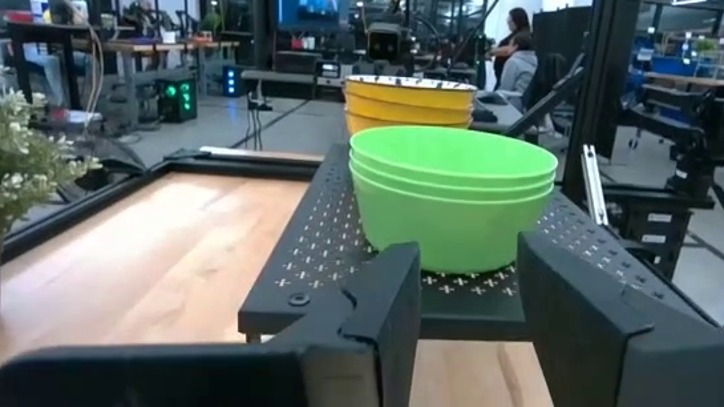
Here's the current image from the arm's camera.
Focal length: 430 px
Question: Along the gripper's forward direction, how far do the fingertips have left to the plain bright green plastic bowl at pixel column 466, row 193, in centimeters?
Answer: 9.8 centimeters.

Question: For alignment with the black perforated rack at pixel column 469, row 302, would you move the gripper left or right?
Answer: Right.

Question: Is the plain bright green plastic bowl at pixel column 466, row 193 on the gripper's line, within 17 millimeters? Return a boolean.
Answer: False

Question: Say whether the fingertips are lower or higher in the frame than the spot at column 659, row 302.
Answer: Higher.

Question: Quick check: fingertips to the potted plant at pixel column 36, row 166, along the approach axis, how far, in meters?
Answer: 0.208 meters.

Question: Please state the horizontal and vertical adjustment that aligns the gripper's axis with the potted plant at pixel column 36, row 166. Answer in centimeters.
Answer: 30.6 centimeters left, 5.2 centimeters down.

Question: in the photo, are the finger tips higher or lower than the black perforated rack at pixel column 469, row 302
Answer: Higher.

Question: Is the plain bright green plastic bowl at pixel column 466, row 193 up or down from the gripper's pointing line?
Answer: Down.

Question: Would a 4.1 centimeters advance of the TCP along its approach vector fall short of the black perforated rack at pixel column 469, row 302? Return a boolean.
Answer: True

